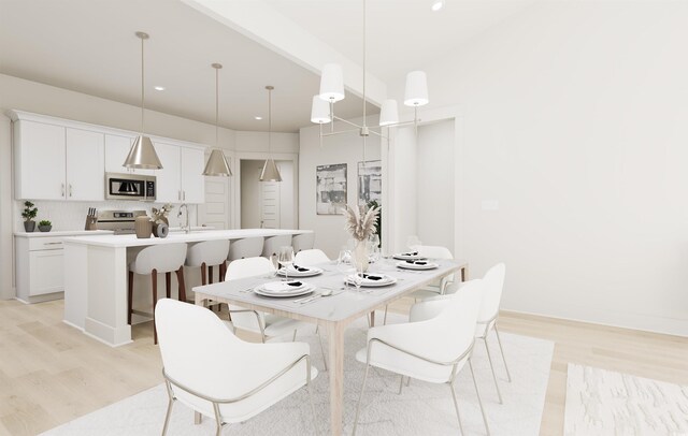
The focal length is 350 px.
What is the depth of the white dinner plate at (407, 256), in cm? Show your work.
Edge pixels: (392, 258), (423, 256)
Physical size ≈ 25.4 cm
Apparent size = √((423 − 392)² + (258 − 256)²) = 31 px
Depth = focal length × physical size ÷ apparent size = 350 × 25.4 ÷ 31 = 286.8 cm
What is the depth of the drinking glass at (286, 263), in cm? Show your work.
Edge pixels: (290, 246), (283, 276)
Physical size ≈ 17.3 cm
Apparent size = √((290 − 283)² + (276 − 246)²) = 31 px
Depth = focal length × physical size ÷ apparent size = 350 × 17.3 ÷ 31 = 195.3 cm
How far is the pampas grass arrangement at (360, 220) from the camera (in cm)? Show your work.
Edge pixels: (362, 205), (362, 241)
Physical size ≈ 20.9 cm
Apparent size = 241 − 205 = 36 px
Depth = focal length × physical size ÷ apparent size = 350 × 20.9 ÷ 36 = 203.2 cm
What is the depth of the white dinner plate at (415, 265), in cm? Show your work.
Edge pixels: (396, 265), (438, 265)
Physical size ≈ 29.2 cm
Apparent size = 438 − 396 = 42 px
Depth = focal length × physical size ÷ apparent size = 350 × 29.2 ÷ 42 = 243.3 cm
